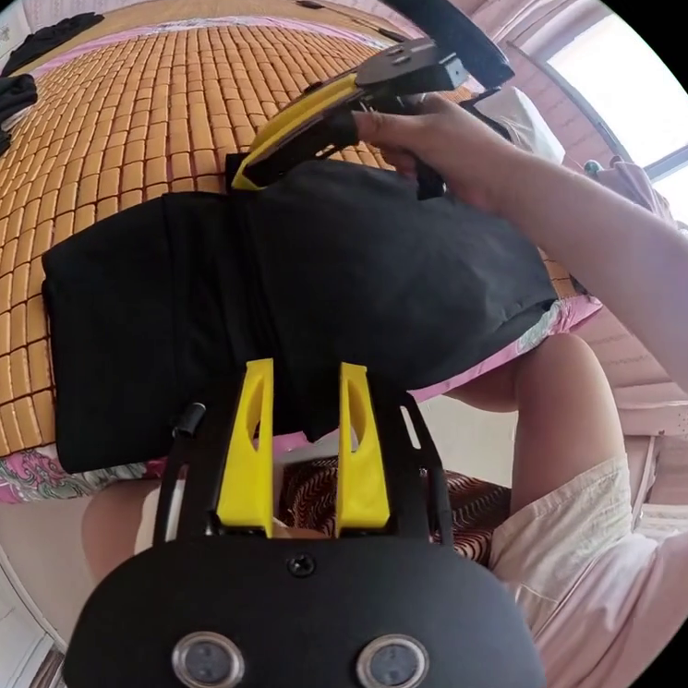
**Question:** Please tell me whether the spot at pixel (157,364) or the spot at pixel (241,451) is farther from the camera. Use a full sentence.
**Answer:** Between the spot at pixel (157,364) and the spot at pixel (241,451), the one lying at greater depth is the spot at pixel (157,364).

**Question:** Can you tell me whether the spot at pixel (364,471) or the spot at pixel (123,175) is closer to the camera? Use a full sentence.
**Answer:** In this photo, of the spot at pixel (364,471) and the spot at pixel (123,175), the one closer to the camera is the spot at pixel (364,471).

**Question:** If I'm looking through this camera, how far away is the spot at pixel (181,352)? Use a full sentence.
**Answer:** From the lens, the spot at pixel (181,352) is about 151 millimeters away.

